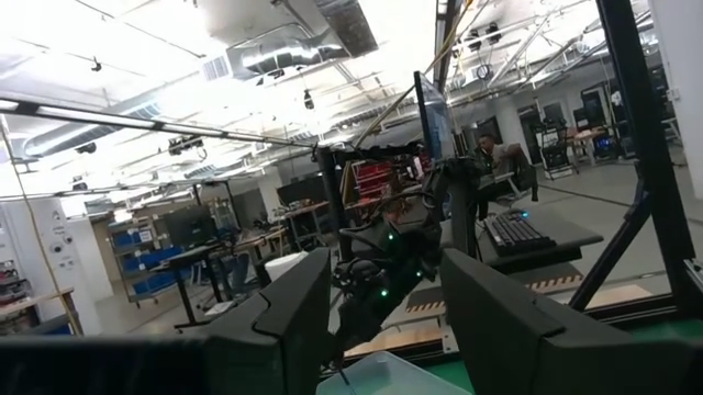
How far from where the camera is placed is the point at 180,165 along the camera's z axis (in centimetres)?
566.6

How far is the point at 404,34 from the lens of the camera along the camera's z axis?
174.00 inches

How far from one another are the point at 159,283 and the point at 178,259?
1810mm

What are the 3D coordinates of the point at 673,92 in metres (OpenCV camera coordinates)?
(3.047, -1.033, 3.361)

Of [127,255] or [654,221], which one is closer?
[654,221]

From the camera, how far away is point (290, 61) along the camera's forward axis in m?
3.93

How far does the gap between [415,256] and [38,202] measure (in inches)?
243.00

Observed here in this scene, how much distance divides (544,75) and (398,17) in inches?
106.94

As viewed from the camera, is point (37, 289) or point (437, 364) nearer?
point (437, 364)

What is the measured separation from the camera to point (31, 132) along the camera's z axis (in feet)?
13.89

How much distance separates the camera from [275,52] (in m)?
3.87

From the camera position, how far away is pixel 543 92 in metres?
5.34

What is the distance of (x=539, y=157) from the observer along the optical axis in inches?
213.11

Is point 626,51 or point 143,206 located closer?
point 626,51

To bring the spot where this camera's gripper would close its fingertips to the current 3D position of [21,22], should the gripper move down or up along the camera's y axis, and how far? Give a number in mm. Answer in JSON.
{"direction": "up", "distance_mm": 1436}

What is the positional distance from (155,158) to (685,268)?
6.29 meters

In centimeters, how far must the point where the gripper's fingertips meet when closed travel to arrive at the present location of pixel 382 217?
44.4

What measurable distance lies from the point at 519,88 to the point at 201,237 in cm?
503.1

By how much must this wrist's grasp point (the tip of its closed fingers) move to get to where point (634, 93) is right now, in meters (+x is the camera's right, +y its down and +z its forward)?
(0.463, -0.200, 0.485)

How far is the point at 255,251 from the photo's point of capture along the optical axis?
16.592ft

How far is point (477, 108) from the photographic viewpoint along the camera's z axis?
17.969ft

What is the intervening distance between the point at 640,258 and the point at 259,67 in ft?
13.04

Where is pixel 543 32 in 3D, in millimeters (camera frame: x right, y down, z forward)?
(2783, -2490, 5202)

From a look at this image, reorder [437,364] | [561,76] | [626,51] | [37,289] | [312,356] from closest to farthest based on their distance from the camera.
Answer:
1. [312,356]
2. [626,51]
3. [437,364]
4. [37,289]
5. [561,76]

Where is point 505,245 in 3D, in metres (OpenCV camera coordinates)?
(0.449, 0.132, 1.054)

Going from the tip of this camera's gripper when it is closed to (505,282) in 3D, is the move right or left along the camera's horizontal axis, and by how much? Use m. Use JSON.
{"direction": "right", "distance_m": 0.024}

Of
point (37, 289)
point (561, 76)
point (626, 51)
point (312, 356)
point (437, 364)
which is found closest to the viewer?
point (312, 356)
